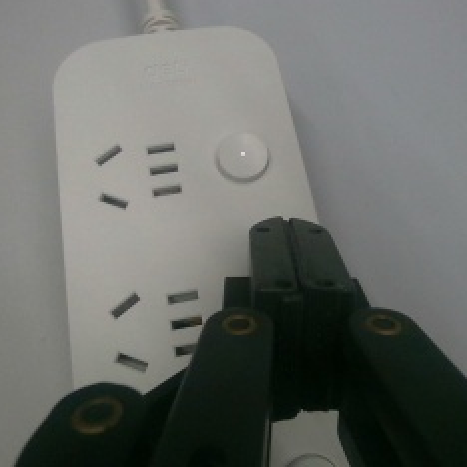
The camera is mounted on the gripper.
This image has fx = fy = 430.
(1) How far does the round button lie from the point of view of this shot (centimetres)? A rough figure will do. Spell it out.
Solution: twelve centimetres
